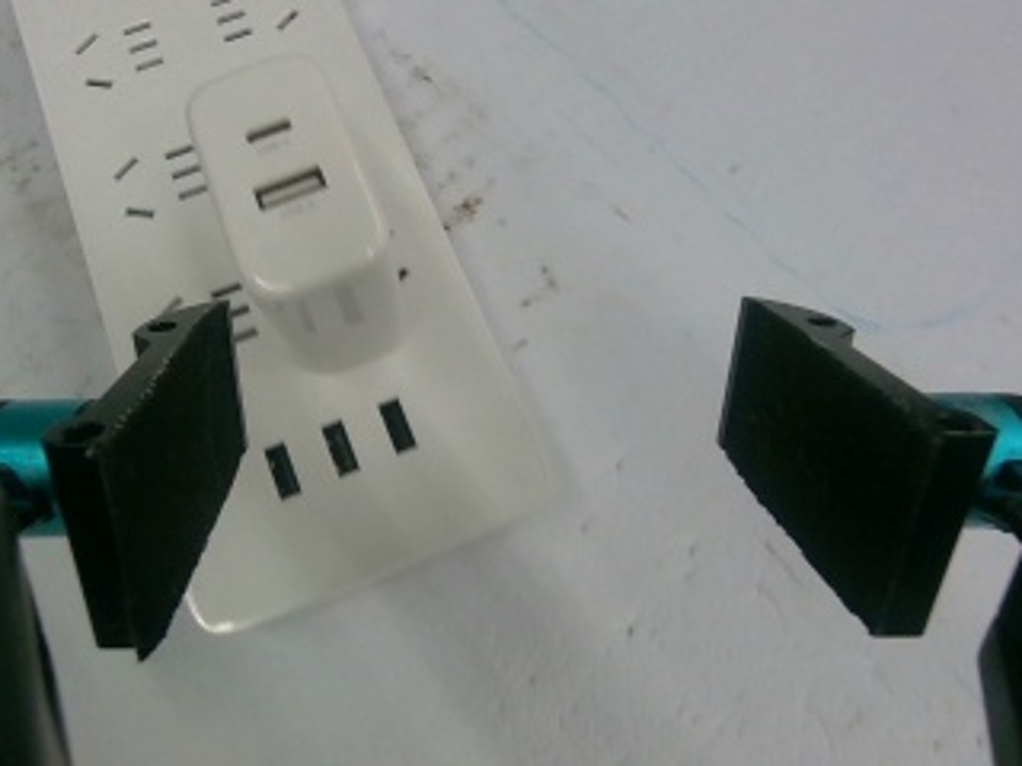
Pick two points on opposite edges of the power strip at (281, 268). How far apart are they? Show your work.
Real span ≈ 8.5 cm
Edges: (107, 321), (440, 220)
Span in pixels = √((440 - 107)² + (321 - 220)²) = 348 px
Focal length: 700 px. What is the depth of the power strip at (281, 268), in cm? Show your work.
Distance = focal length × real span / span in pixels = 700 × 8.5 / 348 = 17.1 cm
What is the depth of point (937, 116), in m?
0.216
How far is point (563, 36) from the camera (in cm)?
22.4
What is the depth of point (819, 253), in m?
0.203
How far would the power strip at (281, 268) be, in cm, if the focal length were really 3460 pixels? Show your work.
Distance = focal length × real span / span in pixels = 3460 × 8.5 / 348 = 84.5 cm
